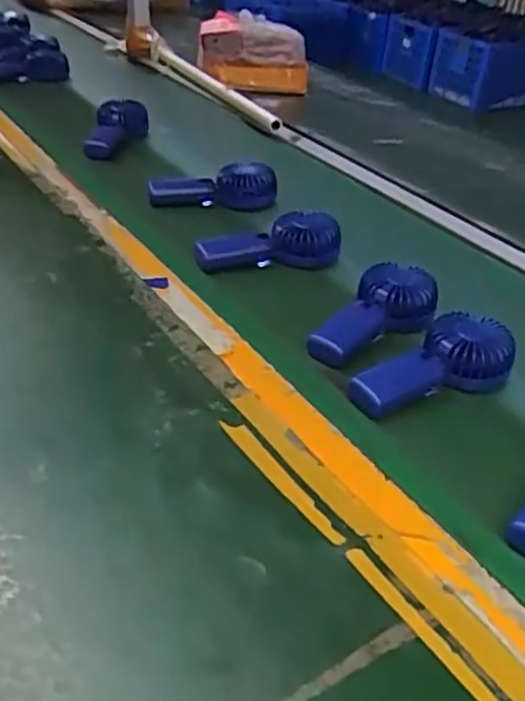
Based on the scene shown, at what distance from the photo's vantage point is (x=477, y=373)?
2.121 feet

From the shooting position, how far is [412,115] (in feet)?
4.324

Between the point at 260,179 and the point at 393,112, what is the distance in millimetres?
525

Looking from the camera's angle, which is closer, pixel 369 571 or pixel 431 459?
pixel 369 571

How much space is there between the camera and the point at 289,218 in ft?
2.701

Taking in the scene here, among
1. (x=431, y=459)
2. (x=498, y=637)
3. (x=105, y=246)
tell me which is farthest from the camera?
(x=105, y=246)

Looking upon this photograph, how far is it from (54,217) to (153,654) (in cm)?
59.1

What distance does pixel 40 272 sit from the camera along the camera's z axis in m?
0.749

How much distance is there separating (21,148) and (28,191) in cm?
14.5

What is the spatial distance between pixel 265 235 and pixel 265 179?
18.4cm

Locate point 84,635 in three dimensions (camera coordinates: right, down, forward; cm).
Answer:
(-10.9, 17.4, 41.9)

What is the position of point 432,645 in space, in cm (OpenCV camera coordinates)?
(10.6, 18.4, 42.5)

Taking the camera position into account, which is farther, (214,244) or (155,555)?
(214,244)

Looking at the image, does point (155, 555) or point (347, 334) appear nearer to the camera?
point (155, 555)

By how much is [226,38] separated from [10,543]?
1.112 meters

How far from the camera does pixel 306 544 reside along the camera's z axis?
0.479m

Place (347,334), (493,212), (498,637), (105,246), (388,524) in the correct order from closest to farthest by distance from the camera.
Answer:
(498,637), (388,524), (347,334), (105,246), (493,212)

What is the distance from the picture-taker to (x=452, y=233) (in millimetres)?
939

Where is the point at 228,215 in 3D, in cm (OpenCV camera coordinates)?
(-4.5, -17.9, 89.1)

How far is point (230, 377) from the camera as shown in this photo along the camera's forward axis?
62.1 centimetres

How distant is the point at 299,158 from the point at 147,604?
0.851 metres

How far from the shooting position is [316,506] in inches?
20.20

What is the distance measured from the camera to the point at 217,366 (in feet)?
2.079
